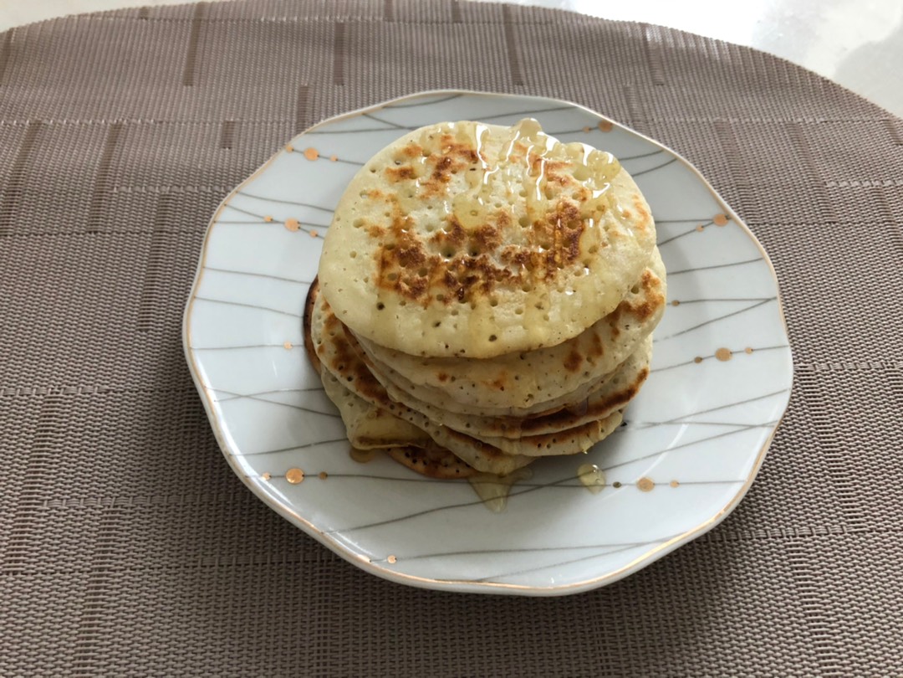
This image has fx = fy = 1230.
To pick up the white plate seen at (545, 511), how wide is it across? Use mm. It's about 197 mm across.
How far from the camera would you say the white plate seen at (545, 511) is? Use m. The white plate seen at (545, 511) sits about 0.383 m away.
